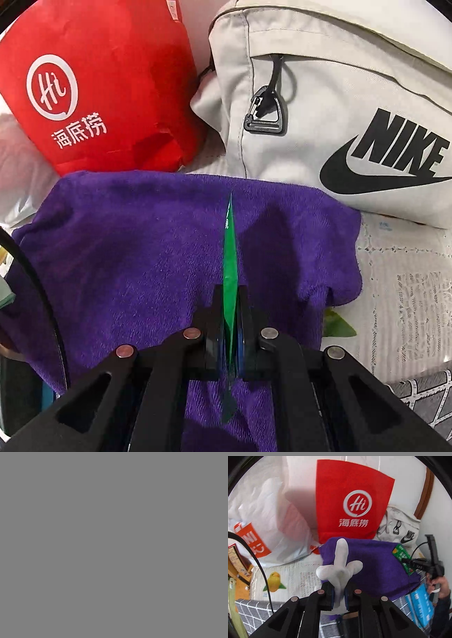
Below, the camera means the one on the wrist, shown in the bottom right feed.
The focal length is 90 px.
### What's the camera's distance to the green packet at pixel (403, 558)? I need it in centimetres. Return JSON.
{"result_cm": 27.4}

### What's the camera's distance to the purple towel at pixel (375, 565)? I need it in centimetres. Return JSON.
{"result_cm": 26.9}

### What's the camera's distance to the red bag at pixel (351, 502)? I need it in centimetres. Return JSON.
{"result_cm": 19.9}

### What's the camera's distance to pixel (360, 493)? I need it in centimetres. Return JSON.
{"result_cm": 18.1}

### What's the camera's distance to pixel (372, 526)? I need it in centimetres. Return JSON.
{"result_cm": 28.0}

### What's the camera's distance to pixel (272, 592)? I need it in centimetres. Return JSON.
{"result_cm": 17.0}

